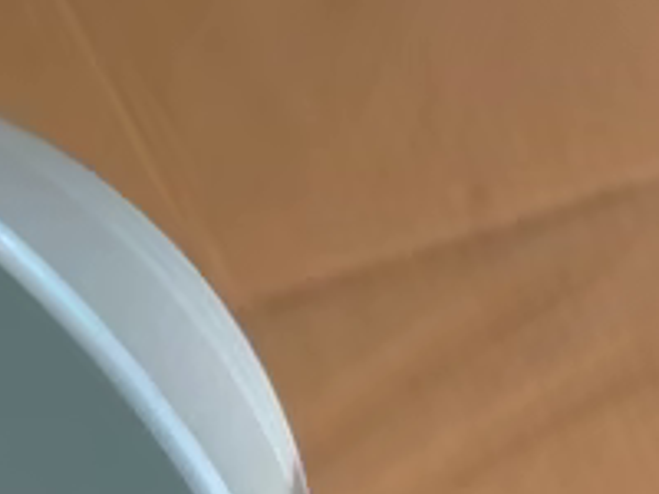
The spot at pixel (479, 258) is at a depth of 31.1 centimetres.
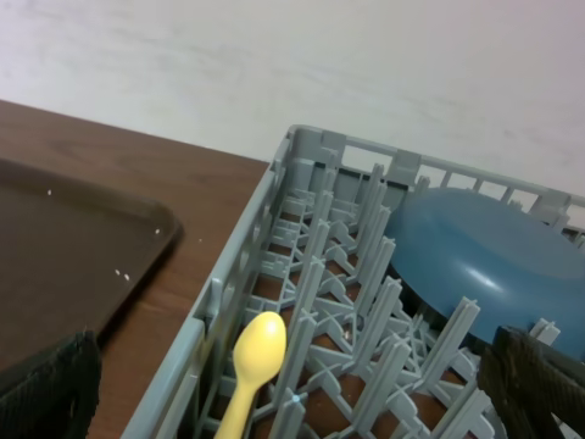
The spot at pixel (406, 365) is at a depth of 31.0 centimetres.
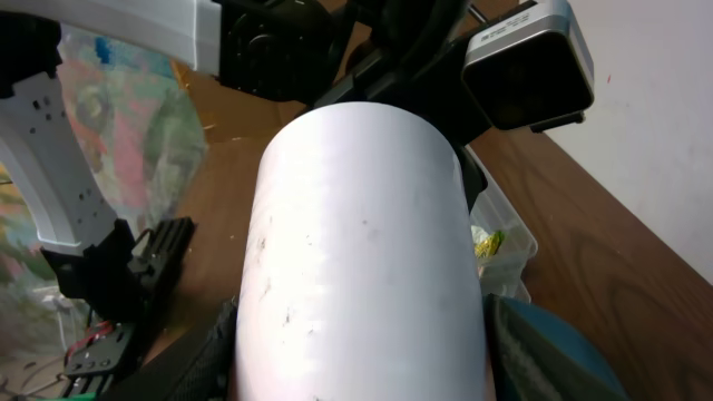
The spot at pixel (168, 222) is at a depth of 65.5 centimetres.
